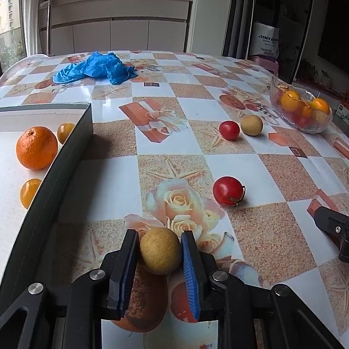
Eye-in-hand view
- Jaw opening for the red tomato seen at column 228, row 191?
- roughly 2.5 cm
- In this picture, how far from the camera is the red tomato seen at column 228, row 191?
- Its depth is about 14.2 cm.
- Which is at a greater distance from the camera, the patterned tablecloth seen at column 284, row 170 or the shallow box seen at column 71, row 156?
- The patterned tablecloth is more distant.
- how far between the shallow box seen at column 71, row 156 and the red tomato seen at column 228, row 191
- Just about 12.3 cm.
